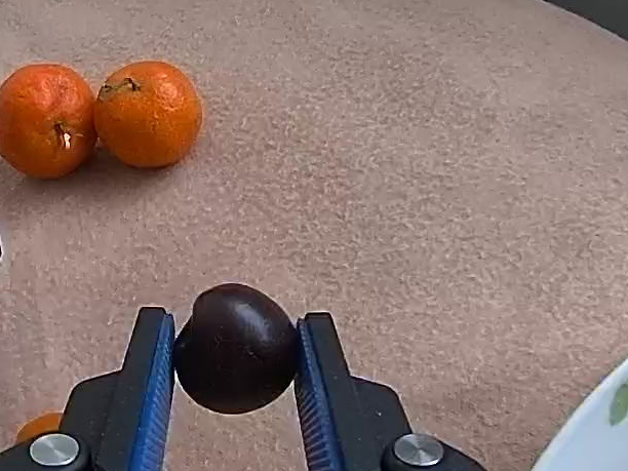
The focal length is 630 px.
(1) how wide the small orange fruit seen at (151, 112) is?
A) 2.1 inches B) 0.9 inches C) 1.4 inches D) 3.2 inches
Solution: C)
